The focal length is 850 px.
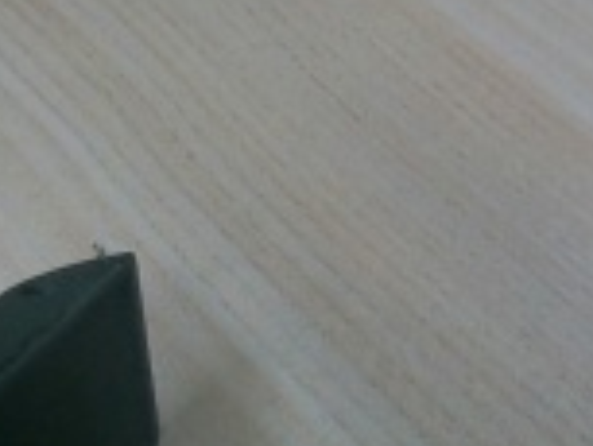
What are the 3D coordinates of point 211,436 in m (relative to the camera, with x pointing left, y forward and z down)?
(0.009, 0.101, 0.025)

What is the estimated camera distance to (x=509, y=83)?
0.379ft

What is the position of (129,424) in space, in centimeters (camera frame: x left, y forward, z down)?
(1.5, 8.4, 1.9)

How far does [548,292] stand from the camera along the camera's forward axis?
0.100 meters

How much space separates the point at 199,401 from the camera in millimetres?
103

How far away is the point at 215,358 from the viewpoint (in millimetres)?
105

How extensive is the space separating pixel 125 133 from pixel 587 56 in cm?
6.5

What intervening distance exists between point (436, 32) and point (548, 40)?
0.016 m

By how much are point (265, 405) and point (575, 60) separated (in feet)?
0.208

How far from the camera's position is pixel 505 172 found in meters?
0.109

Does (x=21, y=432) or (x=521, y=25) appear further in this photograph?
(x=521, y=25)

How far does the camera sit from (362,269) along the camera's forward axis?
0.107 meters

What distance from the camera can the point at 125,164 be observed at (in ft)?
0.397

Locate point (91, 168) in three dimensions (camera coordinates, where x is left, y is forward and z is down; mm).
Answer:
(27, 122, -7)

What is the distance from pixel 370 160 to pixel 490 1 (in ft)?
0.106

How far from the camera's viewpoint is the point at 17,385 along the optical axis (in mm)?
69

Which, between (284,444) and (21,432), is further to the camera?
(284,444)

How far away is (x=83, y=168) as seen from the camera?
12.2cm

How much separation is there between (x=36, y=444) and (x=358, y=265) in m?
0.047

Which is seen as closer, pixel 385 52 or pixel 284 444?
pixel 284 444

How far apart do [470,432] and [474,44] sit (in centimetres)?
5.6

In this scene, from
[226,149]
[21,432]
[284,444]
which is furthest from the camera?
[226,149]

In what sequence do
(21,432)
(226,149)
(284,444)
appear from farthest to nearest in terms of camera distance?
(226,149) > (284,444) > (21,432)
